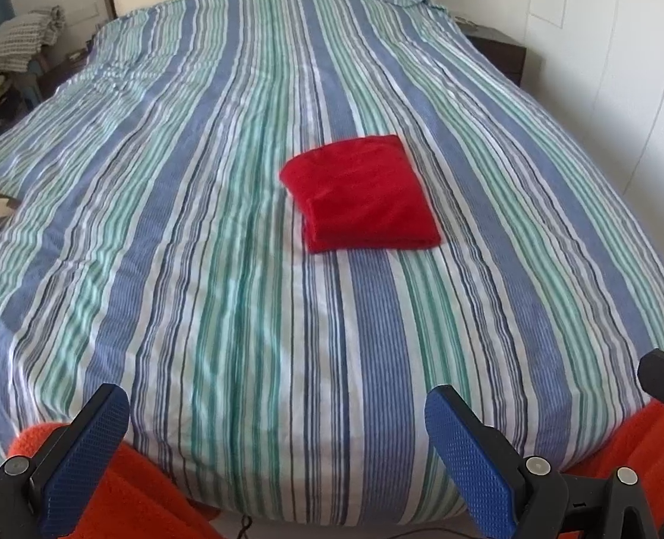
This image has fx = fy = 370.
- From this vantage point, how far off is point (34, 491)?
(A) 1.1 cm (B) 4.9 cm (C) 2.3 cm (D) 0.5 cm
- (B) 4.9 cm
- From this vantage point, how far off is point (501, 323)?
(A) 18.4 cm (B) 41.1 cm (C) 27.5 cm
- (B) 41.1 cm
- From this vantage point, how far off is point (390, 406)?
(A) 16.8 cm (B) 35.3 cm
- (B) 35.3 cm
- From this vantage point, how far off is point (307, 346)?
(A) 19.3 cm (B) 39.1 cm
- (B) 39.1 cm
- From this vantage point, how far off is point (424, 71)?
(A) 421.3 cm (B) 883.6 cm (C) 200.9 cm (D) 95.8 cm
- (D) 95.8 cm
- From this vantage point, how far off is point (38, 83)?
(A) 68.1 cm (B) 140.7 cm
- (B) 140.7 cm
